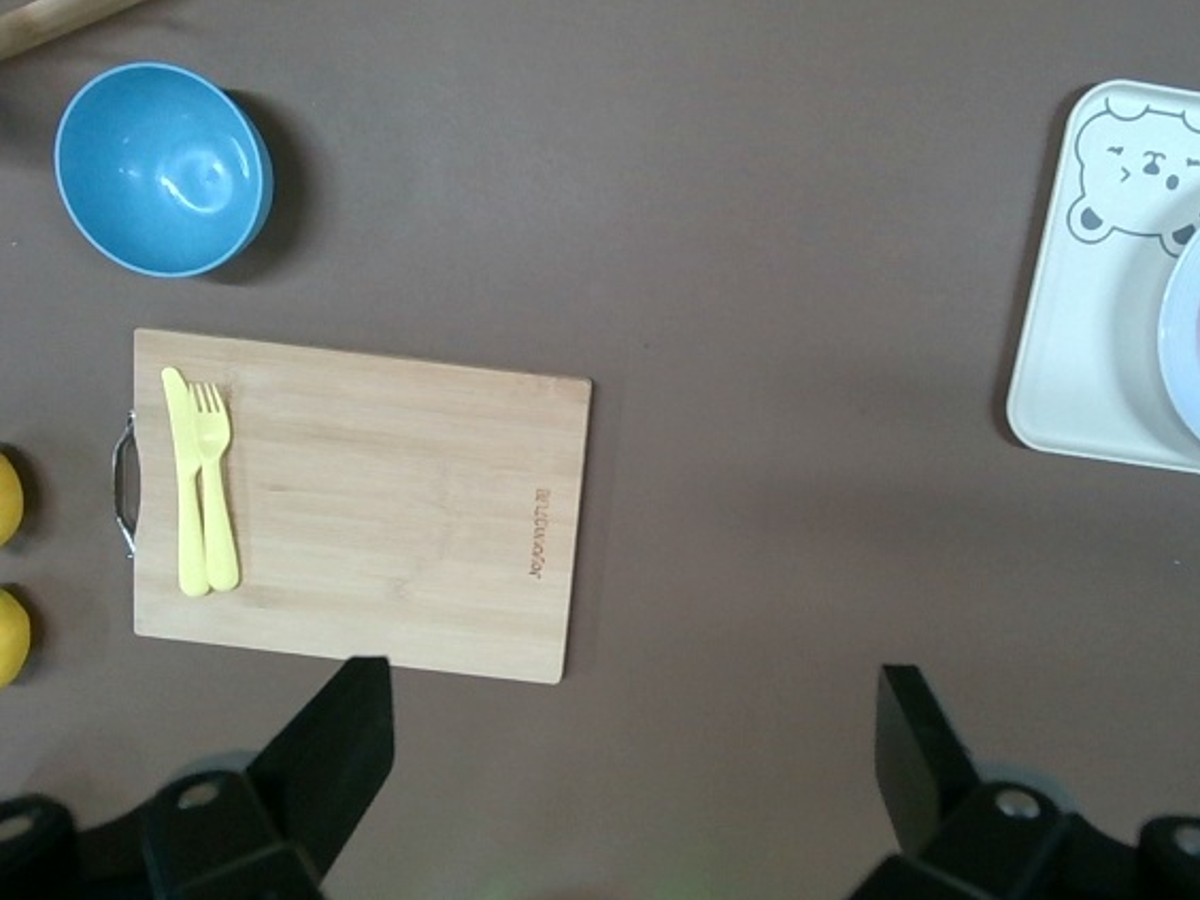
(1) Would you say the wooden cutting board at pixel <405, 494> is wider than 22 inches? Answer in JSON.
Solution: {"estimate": false}
